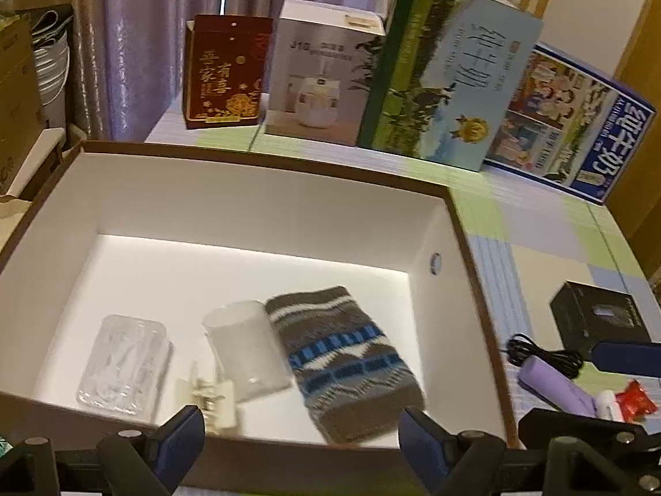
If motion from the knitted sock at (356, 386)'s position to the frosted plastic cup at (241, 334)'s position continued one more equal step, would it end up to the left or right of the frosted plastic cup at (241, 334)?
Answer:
left
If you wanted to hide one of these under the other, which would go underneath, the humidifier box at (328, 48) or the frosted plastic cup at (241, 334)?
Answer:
the frosted plastic cup
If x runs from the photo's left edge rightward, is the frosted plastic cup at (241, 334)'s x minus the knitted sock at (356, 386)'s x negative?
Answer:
yes
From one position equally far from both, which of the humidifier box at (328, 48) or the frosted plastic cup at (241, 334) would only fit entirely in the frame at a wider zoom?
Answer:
the humidifier box
